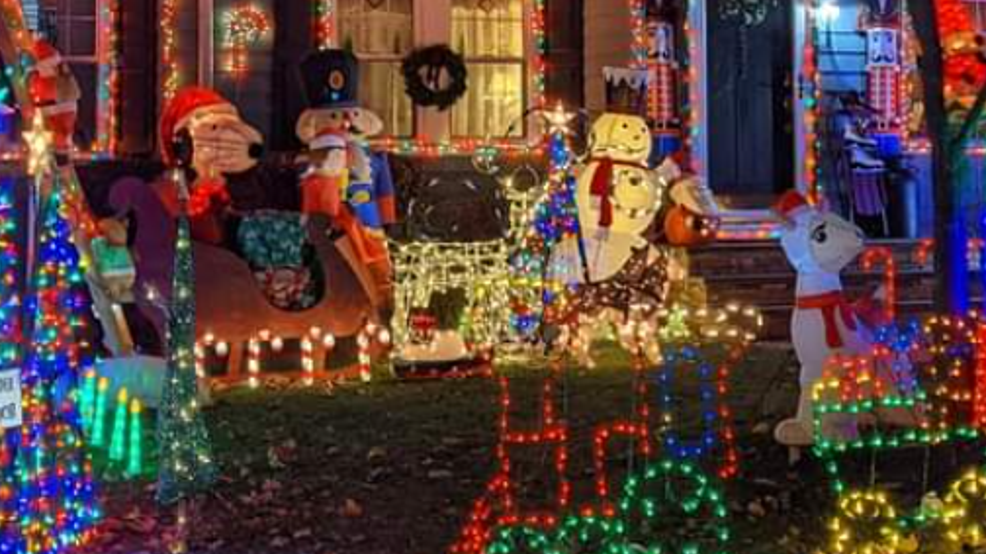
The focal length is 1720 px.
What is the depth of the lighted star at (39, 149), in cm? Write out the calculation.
Edges: (34, 113), (40, 178)
Real span ≈ 29.8 cm
Apparent span = √((40 − 34)² + (178 − 113)²) = 65 px
Depth = focal length × real span ÷ apparent span = 1720 × 29.8 ÷ 65 = 788.6 cm
